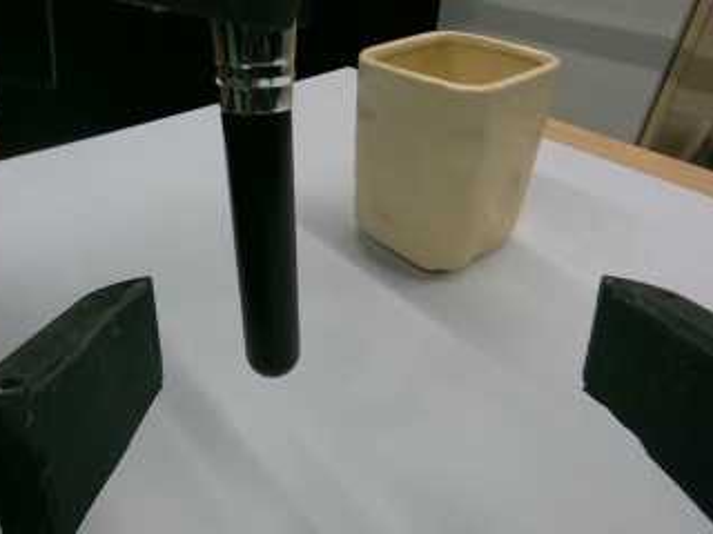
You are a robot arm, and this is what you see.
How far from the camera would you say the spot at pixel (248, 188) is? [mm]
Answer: Approximately 112 mm
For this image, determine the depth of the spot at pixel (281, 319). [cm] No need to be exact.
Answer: Approximately 13 cm
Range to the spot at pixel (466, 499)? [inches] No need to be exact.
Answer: Approximately 7 in
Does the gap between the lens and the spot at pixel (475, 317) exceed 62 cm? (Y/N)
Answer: N
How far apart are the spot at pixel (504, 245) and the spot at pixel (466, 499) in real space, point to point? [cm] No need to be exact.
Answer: Approximately 17 cm
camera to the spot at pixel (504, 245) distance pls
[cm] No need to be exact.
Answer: Approximately 31 cm
